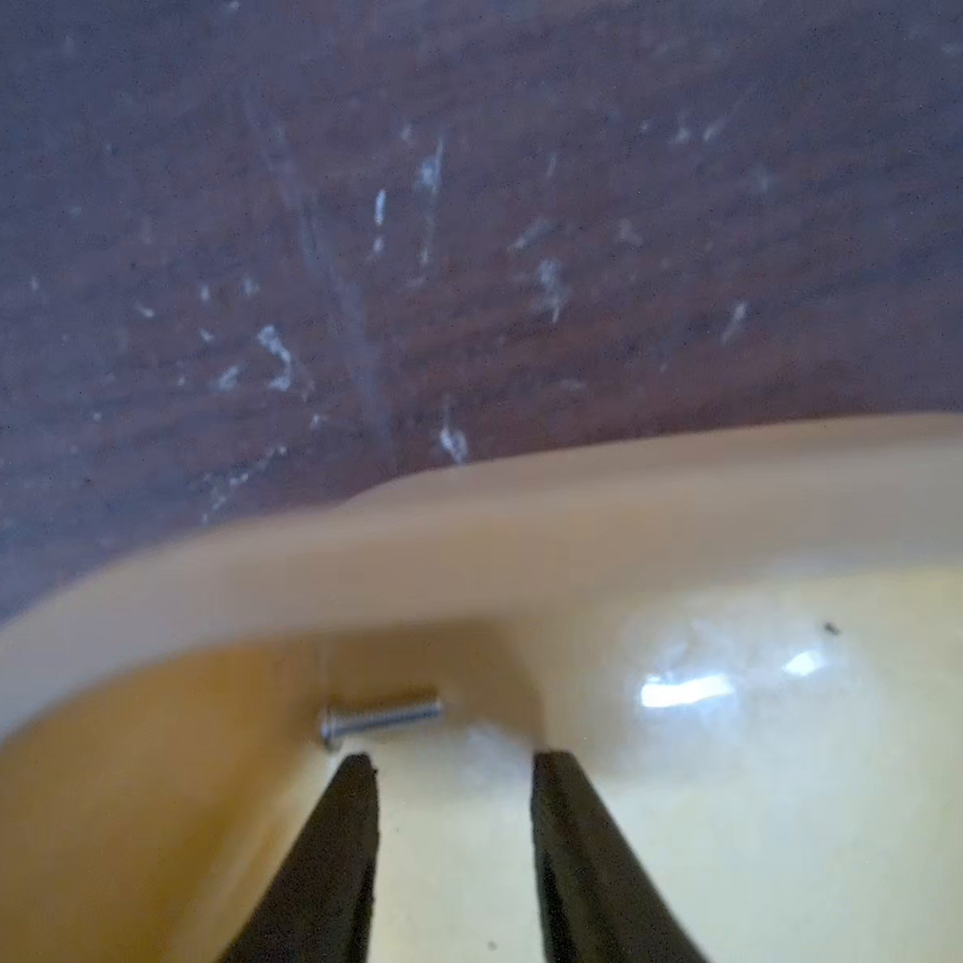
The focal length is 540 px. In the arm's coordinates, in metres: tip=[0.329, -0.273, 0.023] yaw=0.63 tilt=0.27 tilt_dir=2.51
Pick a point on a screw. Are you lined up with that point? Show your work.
Screw: pixel (378, 723)
Spot straight below the gripper: (451, 742)
Gap right in the picture ≈ -0.015 m
Gap up in the picture ≈ 0.003 m
Picture right, in the arm's axes = (cos(yaw), sin(yaw)) = (cos(0.63), sin(0.63)) = (0.808, 0.589)
Picture up, in the arm's axes = (-sin(yaw), cos(yaw)) = (-0.589, 0.808)
Move = gap right * picture right + gap up * picture up = -0.015 * (0.808, 0.589) + 0.003 * (-0.589, 0.808) = (-0.014, -0.006) m
Target = tip + move = (0.329, -0.273) + (-0.014, -0.006) = (0.315, -0.279) m
Length of the move = sqrt((-0.014)^2 + (-0.006)^2) = 0.015 m
Lined up (within 0.02 m)? 0.015 < 0.02, so yes
